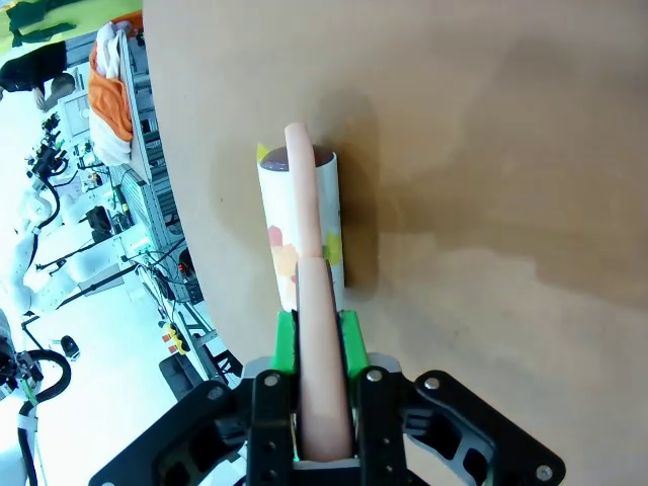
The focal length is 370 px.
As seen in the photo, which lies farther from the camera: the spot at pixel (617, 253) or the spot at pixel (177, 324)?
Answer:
The spot at pixel (177, 324) sits farther back.
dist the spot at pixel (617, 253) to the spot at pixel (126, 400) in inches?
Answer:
They're about 136.5 in apart.
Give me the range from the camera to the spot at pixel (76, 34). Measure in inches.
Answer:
Around 56.1 in.
